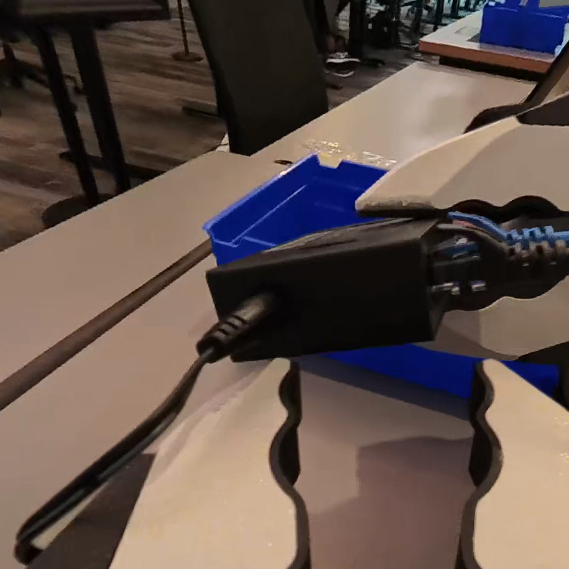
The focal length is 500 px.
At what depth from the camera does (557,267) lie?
108 millimetres

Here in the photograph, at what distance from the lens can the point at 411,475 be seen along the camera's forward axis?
32.9 cm

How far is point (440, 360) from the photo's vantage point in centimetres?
37.9

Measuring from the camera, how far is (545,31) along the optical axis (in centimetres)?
176.9

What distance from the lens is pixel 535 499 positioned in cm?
7.1

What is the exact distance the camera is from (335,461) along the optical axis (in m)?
0.34

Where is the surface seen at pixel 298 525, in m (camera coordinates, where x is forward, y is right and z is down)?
(0.073, 0.002, 0.037)

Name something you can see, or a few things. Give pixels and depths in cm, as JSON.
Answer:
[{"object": "blue bin", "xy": [291, 205], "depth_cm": 55.1}, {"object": "thin power lead", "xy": [129, 450], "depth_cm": 9.6}]

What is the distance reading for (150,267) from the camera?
0.58 metres

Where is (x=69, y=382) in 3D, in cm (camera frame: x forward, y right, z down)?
(42.6, -16.2, 8.3)

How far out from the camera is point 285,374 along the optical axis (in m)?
0.12
